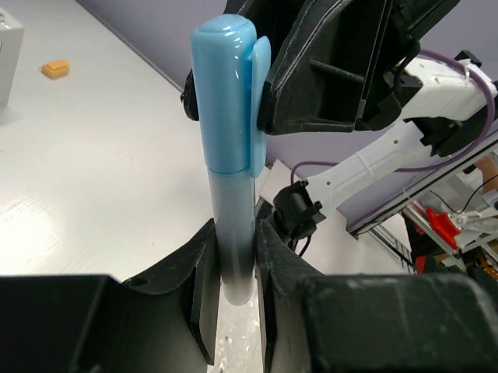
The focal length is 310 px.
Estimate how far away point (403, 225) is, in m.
1.12
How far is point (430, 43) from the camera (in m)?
0.59
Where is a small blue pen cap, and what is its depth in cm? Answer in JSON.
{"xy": [222, 43], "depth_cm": 7.1}
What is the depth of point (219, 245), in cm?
10.5
